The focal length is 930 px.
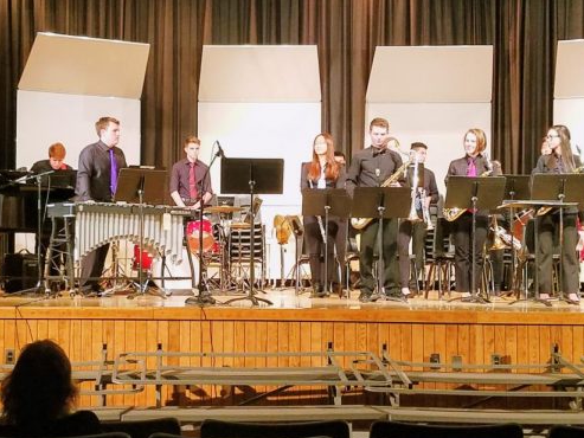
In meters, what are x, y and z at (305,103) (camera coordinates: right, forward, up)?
(0.19, 13.53, 1.69)

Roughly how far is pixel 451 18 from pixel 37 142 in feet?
21.9

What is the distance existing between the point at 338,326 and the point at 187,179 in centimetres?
494

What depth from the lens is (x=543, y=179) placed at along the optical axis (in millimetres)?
8398

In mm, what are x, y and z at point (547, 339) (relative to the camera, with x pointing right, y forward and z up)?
(1957, 7176, -920)

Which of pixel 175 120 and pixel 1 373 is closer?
pixel 1 373

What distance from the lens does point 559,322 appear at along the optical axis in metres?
7.15

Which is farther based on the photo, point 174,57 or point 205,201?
point 174,57

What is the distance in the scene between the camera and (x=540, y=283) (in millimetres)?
9562

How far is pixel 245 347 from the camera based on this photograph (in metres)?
7.21

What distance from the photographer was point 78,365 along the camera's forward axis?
21.9 feet

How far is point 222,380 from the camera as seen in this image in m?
5.58

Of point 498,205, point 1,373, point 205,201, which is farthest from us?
point 205,201

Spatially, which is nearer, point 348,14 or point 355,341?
point 355,341

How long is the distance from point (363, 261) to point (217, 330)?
270cm

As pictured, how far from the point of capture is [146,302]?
8.16 m

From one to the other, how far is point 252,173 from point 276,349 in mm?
1925

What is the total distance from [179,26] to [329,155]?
202 inches

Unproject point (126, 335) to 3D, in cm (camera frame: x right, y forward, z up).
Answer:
(-129, 717, -91)

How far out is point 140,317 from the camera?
7.18m

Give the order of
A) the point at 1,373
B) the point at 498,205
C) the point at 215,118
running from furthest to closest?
the point at 215,118, the point at 498,205, the point at 1,373

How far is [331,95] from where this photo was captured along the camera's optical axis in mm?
14538

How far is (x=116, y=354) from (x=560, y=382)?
131 inches
